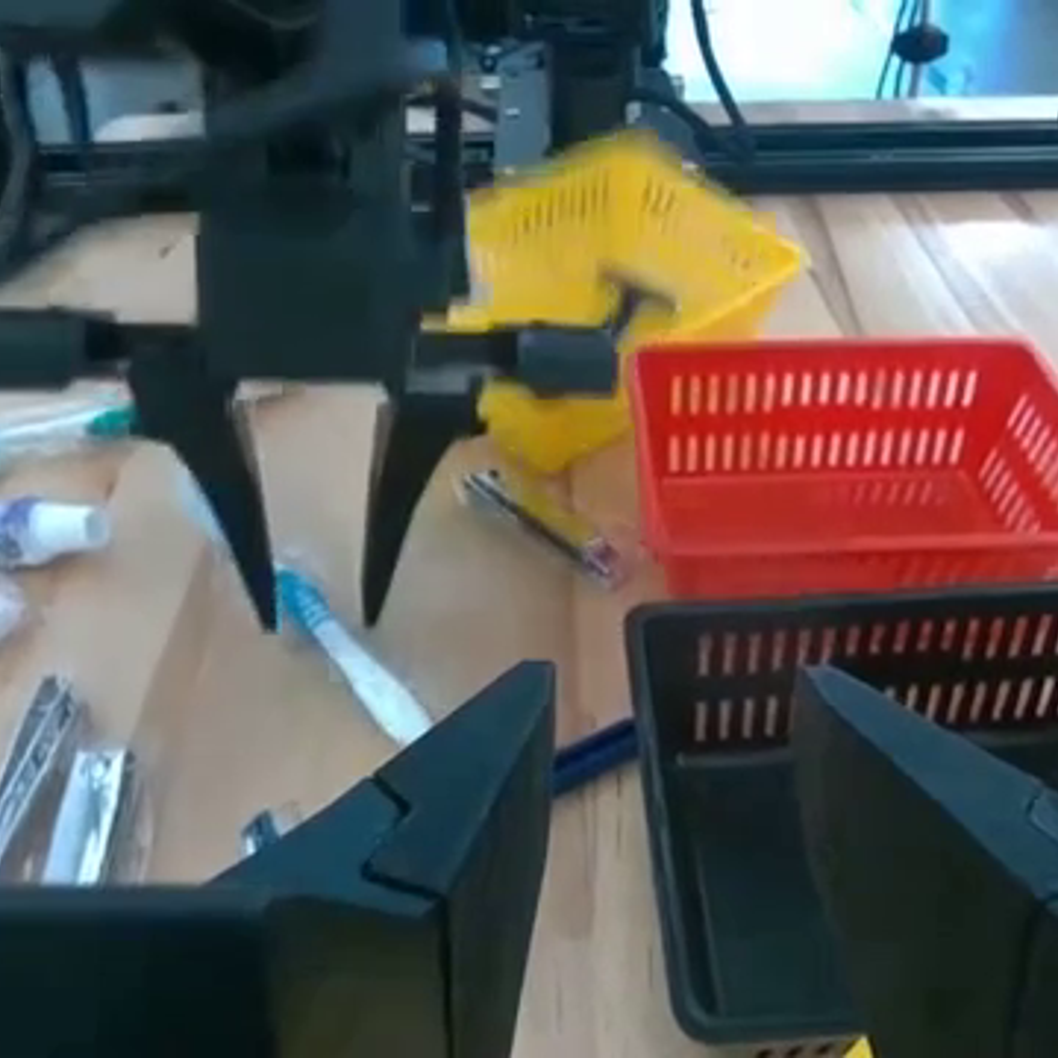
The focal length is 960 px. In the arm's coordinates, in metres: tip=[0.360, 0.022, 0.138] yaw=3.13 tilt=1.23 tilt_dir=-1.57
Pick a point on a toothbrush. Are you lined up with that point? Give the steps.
Toothbrush: pixel (354, 674)
Spot straight below the gripper: below the image
Offset right in the image ≈ -0.091 m
Offset up in the image ≈ 0.129 m
Image right, in the arm's axes = (cos(yaw), sin(yaw)) = (cos(3.13), sin(3.13)) = (-1.000, 0.012)
Image up, in the arm's axes = (-sin(yaw), cos(yaw)) = (-0.012, -1.000)
Move = offset right · image right + offset up · image up = -0.091 · (-1.000, 0.012) + 0.129 · (-0.012, -1.000) = (0.089, -0.130) m
Target = tip + move = (0.360, 0.022) + (0.089, -0.130) = (0.449, -0.108) m
Length of the move = √(0.089² + (-0.130)²) = 0.158 m
Lined up (within 0.02 m)? 0.158 ≥ 0.02, so no
